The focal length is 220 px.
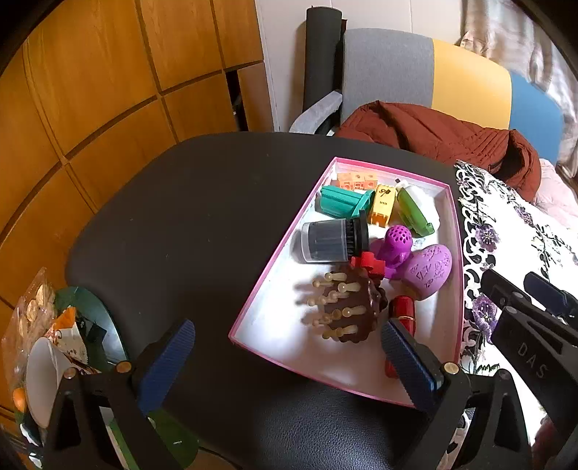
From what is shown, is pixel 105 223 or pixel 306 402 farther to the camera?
pixel 105 223

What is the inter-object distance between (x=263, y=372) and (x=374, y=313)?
108 mm

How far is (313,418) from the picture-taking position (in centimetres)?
13.4

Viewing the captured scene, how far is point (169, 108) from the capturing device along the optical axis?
619 millimetres

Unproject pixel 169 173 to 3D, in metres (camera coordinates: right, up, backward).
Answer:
(-0.274, 0.147, -0.450)

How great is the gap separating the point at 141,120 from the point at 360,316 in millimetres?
781

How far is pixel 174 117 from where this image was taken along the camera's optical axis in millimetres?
655

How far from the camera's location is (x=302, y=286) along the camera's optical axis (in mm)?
221

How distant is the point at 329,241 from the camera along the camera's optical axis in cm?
20.7

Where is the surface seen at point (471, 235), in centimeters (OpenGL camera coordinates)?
(25.4, 0.5, -23.4)

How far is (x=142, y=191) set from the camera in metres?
0.419

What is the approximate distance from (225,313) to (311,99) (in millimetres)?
1064

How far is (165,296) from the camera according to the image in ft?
0.763

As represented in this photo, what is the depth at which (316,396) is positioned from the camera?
14.7 cm

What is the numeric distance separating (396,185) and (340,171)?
9.3 centimetres

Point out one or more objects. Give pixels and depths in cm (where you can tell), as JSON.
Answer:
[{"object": "brown peg brush", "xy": [347, 312], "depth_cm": 14.3}, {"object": "dark cylinder", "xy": [333, 241], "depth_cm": 20.6}, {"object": "green-and-white case", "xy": [415, 212], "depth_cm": 22.2}, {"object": "cup", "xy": [45, 345]}, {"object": "pink-rimmed white tray", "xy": [274, 254]}]

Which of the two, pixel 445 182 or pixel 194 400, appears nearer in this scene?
pixel 194 400

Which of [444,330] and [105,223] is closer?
[444,330]
